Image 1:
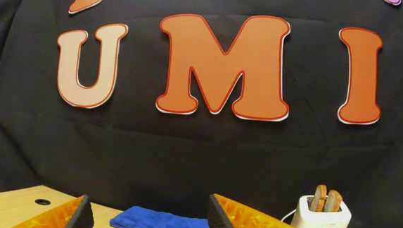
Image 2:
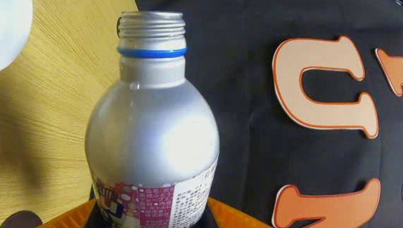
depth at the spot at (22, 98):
0.188m.
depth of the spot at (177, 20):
0.073m.
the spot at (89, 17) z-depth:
0.314m.
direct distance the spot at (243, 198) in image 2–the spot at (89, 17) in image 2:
0.502m.
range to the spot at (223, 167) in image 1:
0.548m.
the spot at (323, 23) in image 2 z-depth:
0.541m.
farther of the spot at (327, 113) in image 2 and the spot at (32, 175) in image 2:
The spot at (327, 113) in image 2.
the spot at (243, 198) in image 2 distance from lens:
0.456m.
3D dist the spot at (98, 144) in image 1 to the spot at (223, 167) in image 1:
0.353m.
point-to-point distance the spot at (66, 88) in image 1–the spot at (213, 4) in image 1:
0.526m.
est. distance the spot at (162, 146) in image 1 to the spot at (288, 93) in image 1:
0.349m.
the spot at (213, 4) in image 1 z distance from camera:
0.570m.
